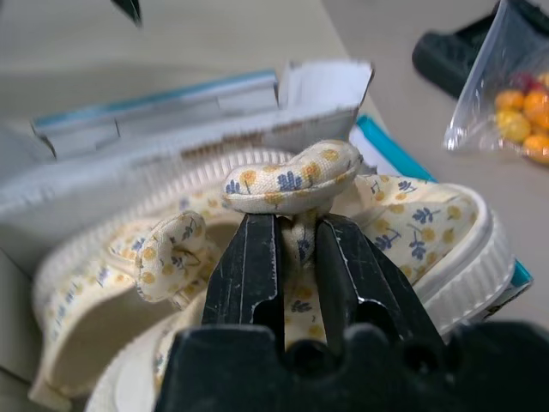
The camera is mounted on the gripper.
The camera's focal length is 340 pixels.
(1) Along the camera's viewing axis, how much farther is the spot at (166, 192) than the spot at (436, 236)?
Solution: It's 0.049 metres deeper.
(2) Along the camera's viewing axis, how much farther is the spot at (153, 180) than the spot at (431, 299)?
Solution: It's 0.053 metres deeper.
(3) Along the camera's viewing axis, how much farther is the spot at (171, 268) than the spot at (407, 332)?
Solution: It's 0.032 metres deeper.
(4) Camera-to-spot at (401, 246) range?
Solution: Estimated at 0.107 metres.
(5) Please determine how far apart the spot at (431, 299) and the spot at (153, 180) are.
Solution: The distance is about 0.123 metres.
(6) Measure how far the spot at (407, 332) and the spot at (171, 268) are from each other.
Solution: That's roughly 0.063 metres.
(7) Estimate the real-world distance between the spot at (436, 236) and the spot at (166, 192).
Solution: Best guess: 0.113 metres.
